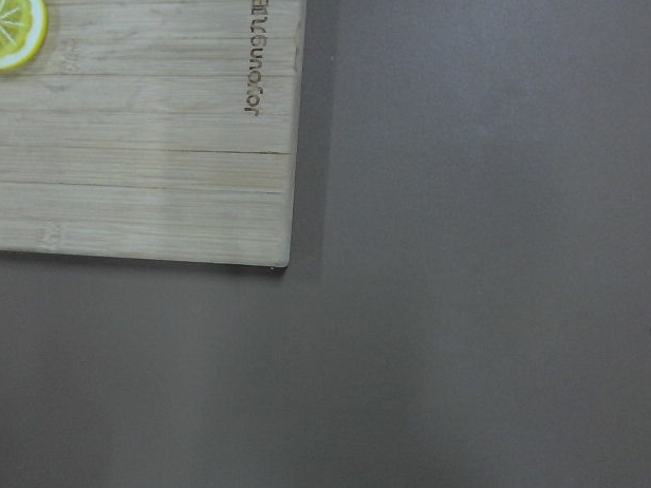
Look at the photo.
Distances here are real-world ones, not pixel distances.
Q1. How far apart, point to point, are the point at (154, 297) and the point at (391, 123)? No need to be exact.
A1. Roughly 18 centimeters.

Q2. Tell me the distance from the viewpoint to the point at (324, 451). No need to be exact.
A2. Roughly 28 centimeters.

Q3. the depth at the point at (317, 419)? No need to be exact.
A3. Roughly 28 centimeters.

